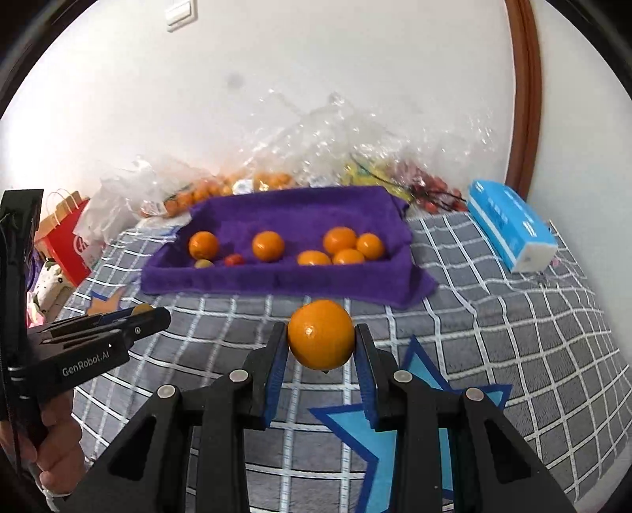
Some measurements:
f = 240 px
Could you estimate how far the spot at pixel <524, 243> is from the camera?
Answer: roughly 0.218m
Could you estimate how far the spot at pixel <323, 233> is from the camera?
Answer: roughly 0.351m
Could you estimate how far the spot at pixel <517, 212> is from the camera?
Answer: roughly 0.250m
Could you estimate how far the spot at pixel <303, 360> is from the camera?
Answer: roughly 0.106m
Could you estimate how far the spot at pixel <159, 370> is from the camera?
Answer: roughly 0.194m
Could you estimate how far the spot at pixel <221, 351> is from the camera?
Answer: roughly 0.219m
